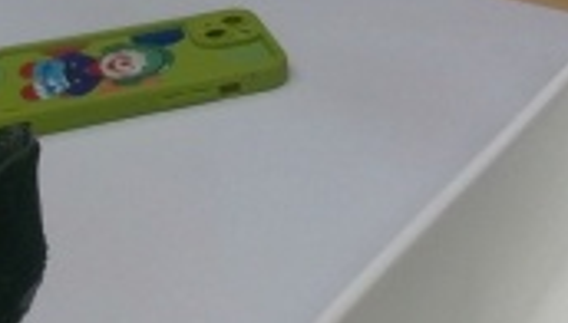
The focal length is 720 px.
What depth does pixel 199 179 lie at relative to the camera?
0.299m

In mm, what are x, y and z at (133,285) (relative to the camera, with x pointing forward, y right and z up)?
(252, -52, -43)

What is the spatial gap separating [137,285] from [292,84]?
147mm

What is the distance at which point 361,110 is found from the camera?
340mm

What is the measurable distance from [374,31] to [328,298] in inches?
8.08

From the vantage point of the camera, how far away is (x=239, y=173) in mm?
303

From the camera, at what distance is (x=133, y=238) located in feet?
0.888

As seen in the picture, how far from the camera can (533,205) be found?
187 millimetres

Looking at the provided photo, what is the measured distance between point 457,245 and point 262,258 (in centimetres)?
12.5

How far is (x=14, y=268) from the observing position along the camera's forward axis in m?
0.085

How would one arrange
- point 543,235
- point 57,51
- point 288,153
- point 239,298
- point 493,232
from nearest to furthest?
point 493,232, point 543,235, point 239,298, point 288,153, point 57,51

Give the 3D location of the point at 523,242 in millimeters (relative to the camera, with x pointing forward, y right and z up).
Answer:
(191, 63, -21)

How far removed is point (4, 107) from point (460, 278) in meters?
0.249

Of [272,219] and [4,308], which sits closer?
[4,308]

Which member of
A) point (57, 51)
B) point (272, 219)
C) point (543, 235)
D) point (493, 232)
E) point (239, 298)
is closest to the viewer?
point (493, 232)

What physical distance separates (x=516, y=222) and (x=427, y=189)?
4.45 inches

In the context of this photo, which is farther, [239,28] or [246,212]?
[239,28]

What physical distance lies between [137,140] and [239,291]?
108mm

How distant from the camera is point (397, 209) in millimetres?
281

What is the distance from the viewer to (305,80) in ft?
1.190

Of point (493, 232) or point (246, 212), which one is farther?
point (246, 212)

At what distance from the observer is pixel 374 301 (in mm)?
121

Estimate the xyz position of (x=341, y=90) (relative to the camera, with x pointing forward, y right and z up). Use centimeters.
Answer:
(35.4, 2.8, 3.5)
